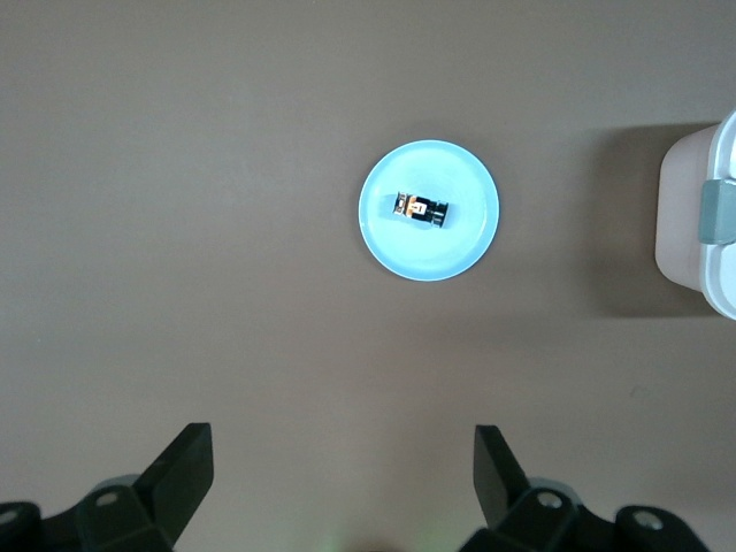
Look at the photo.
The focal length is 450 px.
For this image, determine the depth of point (110, 96).
(A) 157 mm
(B) 80 mm
(C) 607 mm
(D) 309 mm
(C)
So how far away from us is point (132, 205) in this picture?
(A) 629 mm
(B) 305 mm
(C) 2682 mm
(D) 1299 mm
(A)
What distance separates point (641, 190) from the camera?
(A) 899 mm
(B) 596 mm
(C) 395 mm
(B)
